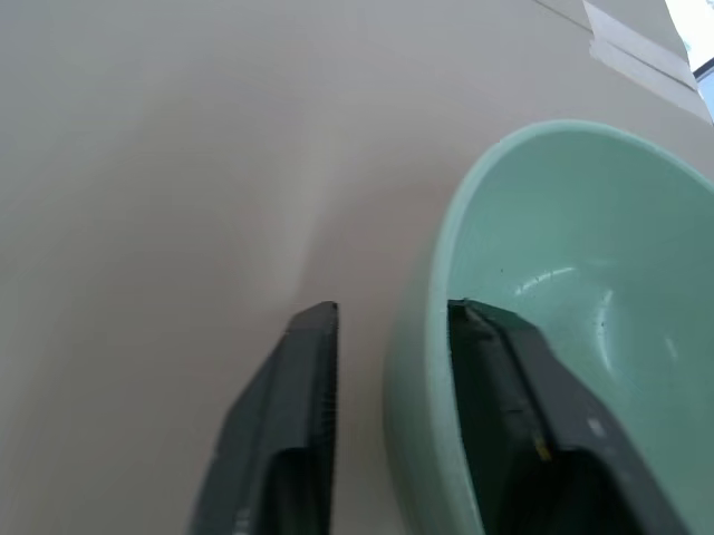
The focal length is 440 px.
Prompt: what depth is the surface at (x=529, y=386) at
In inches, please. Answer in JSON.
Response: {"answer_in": 2.5}

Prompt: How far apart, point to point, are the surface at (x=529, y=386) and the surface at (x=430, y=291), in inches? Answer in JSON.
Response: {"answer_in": 0.9}

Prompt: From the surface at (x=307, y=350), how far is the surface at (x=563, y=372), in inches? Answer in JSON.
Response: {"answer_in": 1.6}

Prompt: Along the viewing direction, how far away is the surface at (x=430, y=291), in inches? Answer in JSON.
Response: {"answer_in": 3.1}

